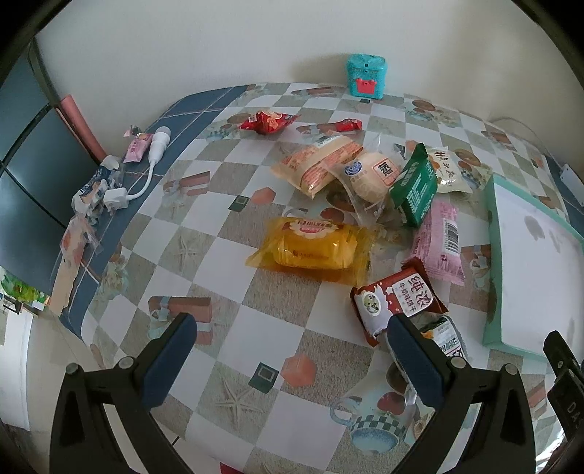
Say how much deeper the surface at <409, 131> sits than the surface at <355, 338>. Measure in meters. Answer: 0.12
Tell me the distance from the viewpoint to the surface at <329, 387>. Measure in meters. Answer: 0.17
Can you estimate how far the surface at <409, 131> is from the surface at <329, 387>, in meters? Answer: 0.39
what depth is the surface at <211, 308> at
Measure in meters. Answer: 0.22
What's the camera depth reading for the surface at <335, 413>, in meters? Answer: 0.15
